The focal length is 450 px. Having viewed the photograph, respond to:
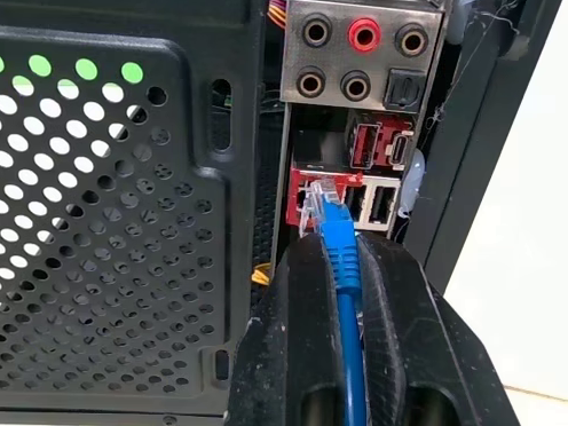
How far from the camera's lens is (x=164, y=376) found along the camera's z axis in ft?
0.576

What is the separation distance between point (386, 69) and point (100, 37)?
0.069 m

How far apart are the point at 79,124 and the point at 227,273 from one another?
0.206 ft

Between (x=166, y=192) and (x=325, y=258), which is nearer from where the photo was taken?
(x=325, y=258)

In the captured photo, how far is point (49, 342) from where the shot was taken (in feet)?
0.533

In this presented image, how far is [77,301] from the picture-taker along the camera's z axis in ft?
0.499

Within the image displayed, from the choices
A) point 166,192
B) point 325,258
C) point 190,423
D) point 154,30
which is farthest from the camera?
point 190,423

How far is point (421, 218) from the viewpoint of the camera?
0.136 metres

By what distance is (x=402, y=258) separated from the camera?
0.254 feet

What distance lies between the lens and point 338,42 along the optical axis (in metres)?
0.109

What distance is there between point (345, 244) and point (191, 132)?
0.175ft

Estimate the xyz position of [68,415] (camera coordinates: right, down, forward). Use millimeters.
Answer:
(-90, 84, 189)

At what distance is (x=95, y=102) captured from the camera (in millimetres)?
113

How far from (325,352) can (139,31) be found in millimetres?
85

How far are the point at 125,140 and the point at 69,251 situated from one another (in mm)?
46

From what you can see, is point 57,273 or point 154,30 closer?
point 154,30

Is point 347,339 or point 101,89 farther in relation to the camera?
point 101,89

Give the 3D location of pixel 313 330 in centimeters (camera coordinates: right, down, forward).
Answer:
(0.4, 1.7, 6.5)

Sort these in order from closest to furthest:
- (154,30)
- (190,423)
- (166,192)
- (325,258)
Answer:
(325,258), (154,30), (166,192), (190,423)

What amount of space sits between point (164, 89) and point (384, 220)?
0.074 m

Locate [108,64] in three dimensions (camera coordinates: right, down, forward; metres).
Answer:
(-0.042, -0.035, 0.108)

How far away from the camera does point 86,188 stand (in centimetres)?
12.7

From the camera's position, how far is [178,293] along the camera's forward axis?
0.493 feet
